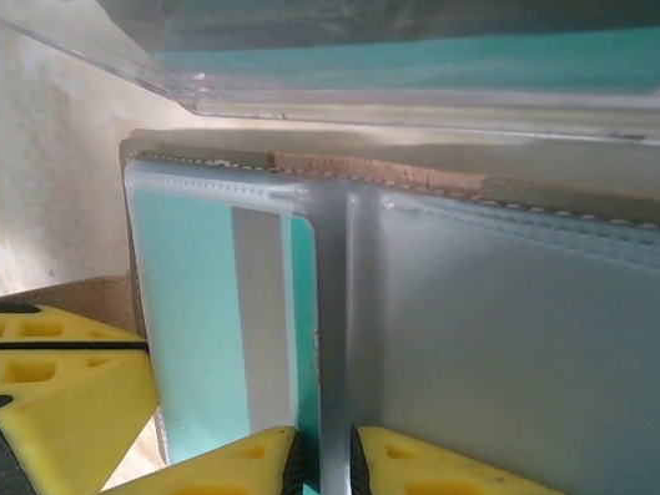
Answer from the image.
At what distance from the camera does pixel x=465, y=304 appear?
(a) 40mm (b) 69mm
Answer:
b
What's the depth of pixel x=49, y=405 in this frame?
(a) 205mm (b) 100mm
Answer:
b
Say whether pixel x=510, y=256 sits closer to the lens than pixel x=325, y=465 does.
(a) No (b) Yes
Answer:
b
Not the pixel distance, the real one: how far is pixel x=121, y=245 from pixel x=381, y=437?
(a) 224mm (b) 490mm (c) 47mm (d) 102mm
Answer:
d
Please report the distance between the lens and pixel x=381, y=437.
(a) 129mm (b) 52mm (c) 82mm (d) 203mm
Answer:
c
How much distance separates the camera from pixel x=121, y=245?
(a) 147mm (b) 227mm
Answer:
a
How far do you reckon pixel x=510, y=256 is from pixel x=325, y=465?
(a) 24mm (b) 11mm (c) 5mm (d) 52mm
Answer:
d
